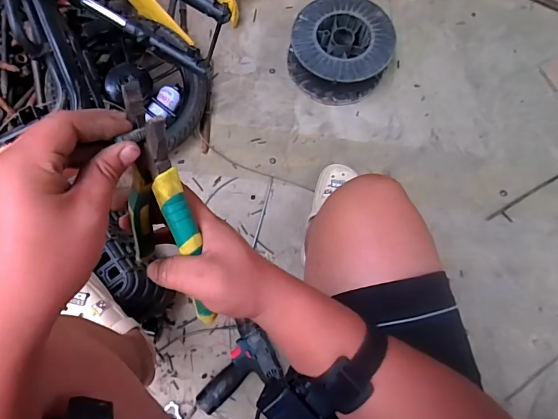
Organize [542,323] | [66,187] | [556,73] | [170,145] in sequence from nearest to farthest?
[66,187] < [170,145] < [542,323] < [556,73]

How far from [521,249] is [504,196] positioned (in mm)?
148

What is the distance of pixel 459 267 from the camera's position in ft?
3.677

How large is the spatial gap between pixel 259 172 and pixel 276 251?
8.71 inches

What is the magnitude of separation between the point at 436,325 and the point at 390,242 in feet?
0.364

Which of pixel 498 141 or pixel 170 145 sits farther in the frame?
pixel 498 141

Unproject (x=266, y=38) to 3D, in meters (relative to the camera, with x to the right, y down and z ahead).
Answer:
(-0.044, -0.526, 1.215)

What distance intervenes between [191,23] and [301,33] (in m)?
0.385

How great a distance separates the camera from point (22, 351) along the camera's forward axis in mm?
209

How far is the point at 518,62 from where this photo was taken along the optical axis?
1.241 meters

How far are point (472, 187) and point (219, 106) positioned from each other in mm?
750

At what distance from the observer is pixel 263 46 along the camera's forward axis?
1212 mm

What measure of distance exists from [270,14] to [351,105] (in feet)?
1.299

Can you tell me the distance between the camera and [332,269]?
1.477 feet

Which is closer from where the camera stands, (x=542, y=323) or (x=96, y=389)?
(x=96, y=389)

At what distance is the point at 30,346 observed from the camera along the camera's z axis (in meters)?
0.212

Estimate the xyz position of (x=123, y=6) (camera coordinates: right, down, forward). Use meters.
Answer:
(-0.496, -0.643, 1.203)

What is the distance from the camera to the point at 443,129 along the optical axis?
1186 millimetres

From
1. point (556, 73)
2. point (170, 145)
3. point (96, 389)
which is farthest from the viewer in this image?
point (556, 73)

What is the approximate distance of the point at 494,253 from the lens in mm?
1148

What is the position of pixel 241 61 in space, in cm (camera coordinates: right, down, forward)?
(-11.6, -44.8, 119.0)

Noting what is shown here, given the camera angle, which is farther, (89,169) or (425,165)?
(425,165)

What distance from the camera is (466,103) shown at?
1.218 m
